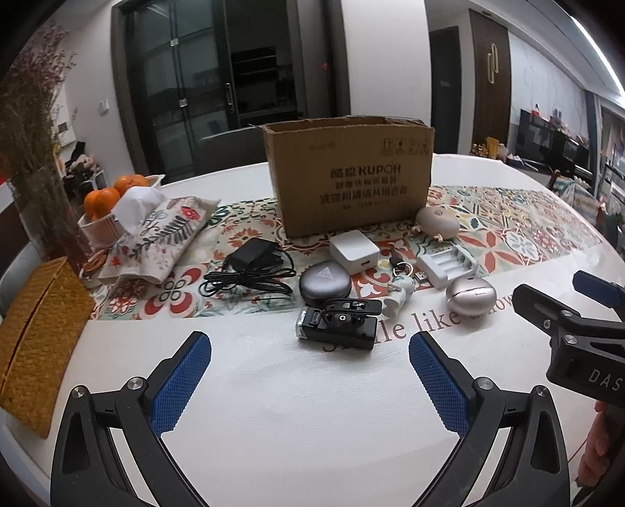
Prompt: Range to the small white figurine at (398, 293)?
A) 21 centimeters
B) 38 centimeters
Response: A)

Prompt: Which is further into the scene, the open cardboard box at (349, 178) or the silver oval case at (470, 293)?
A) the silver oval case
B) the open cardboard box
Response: B)

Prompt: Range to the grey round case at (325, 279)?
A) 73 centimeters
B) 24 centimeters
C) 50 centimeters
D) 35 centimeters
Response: B)

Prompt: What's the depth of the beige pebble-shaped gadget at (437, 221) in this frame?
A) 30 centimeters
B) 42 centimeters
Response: A)

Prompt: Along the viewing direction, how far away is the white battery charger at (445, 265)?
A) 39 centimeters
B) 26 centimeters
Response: B)

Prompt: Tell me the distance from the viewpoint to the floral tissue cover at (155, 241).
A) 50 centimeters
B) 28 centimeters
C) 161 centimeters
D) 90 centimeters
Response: B)

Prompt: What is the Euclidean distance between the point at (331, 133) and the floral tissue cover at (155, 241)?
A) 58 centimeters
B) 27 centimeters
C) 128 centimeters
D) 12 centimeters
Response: B)

